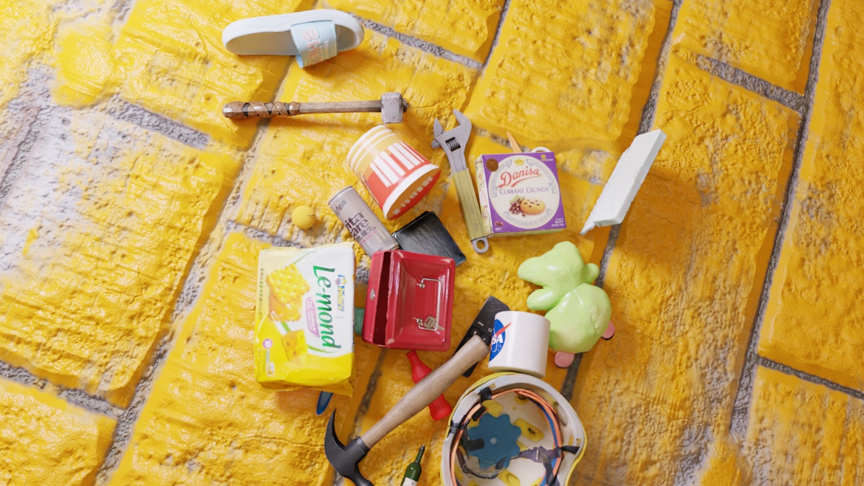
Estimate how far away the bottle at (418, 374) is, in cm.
102.8
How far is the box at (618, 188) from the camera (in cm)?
111.2
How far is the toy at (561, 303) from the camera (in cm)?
107.2
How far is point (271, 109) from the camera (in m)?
1.05
